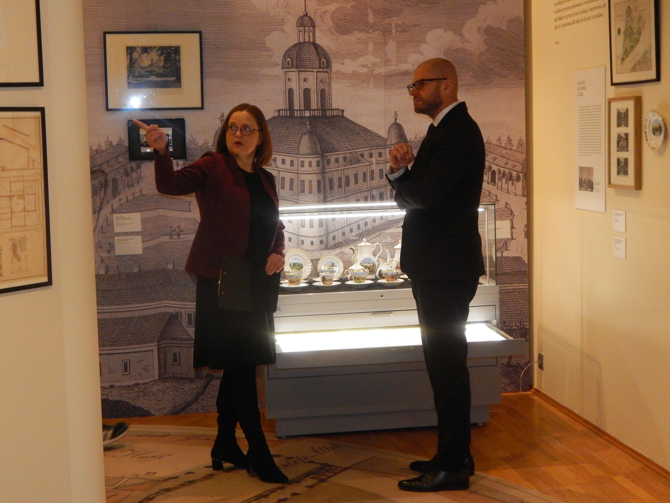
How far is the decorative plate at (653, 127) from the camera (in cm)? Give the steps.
Endpoints: (655, 110), (655, 150)
True span: about 17.1 cm
Span in pixels = 150 - 110 = 40 px
Focal length: about 1180 px
Distance = focal length * true span / span in pixels = 1180 * 17.1 / 40 = 504.4 cm
